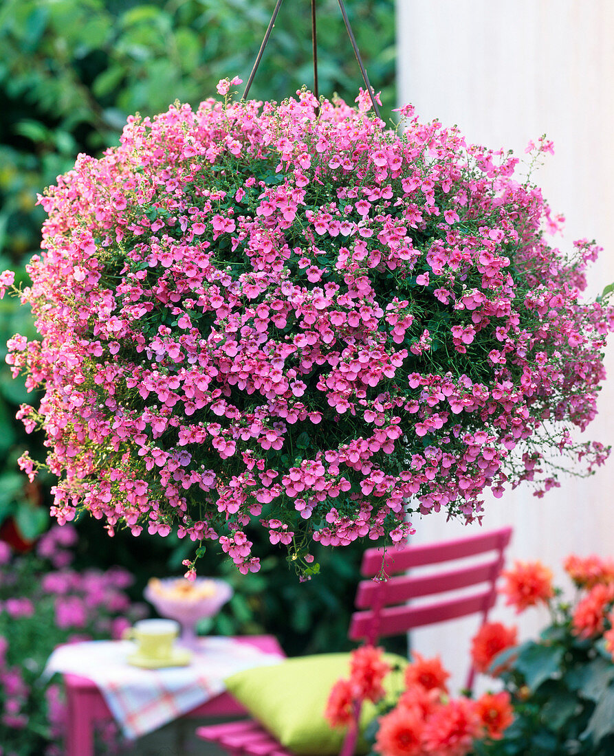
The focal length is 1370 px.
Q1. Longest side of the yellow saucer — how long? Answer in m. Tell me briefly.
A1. Somewhere around 0.14 m.

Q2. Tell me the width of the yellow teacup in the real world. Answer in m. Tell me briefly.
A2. Maybe 0.11 m.

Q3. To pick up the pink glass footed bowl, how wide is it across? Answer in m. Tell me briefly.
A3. Around 0.19 m, I'd say.

